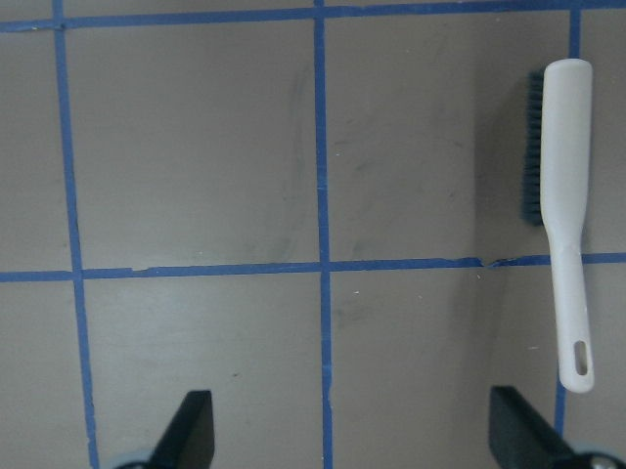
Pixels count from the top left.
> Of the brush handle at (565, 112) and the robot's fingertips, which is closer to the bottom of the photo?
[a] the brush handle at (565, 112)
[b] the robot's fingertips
b
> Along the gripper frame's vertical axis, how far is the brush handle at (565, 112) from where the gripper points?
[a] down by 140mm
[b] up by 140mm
b
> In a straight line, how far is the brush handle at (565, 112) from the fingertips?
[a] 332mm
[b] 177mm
a
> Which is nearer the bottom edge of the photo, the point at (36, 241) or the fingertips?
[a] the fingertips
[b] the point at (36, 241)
a
